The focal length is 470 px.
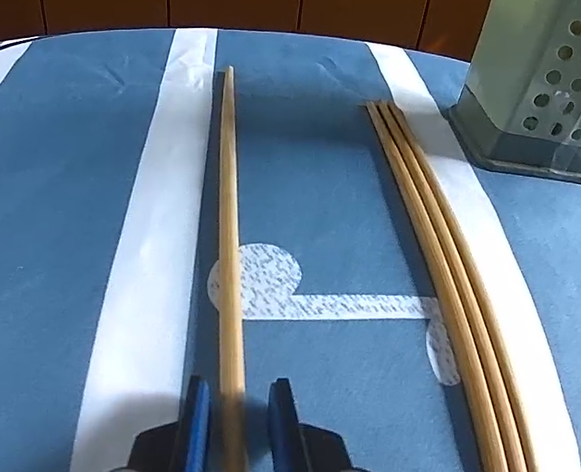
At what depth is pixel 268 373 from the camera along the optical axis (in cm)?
13.1

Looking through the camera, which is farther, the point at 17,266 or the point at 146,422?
the point at 17,266

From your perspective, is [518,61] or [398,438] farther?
[518,61]

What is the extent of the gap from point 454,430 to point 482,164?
146mm

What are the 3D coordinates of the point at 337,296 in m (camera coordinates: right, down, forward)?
(0.016, 0.020, 0.154)

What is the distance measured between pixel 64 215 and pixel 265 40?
0.189m

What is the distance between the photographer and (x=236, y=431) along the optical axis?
11.5 cm

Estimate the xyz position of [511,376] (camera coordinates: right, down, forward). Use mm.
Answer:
(74, 44, 137)

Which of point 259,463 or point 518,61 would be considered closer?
point 259,463

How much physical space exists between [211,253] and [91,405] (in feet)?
0.219

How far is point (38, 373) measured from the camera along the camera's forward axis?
0.389 feet

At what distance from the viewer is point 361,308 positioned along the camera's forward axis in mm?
153

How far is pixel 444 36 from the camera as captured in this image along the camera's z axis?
1.306 m

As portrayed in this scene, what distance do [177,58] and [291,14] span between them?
1113 millimetres

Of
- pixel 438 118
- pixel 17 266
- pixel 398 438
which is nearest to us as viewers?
pixel 398 438

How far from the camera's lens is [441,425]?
0.416 ft

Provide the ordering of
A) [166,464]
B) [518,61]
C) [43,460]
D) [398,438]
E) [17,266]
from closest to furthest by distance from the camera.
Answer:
1. [166,464]
2. [43,460]
3. [398,438]
4. [17,266]
5. [518,61]

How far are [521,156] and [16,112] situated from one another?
265 mm

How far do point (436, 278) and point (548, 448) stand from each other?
0.073 metres

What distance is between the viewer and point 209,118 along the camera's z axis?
8.60 inches

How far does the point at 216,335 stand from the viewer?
0.137 m

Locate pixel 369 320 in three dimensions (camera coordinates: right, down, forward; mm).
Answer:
(26, 27, 150)

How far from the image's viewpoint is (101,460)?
10.5cm
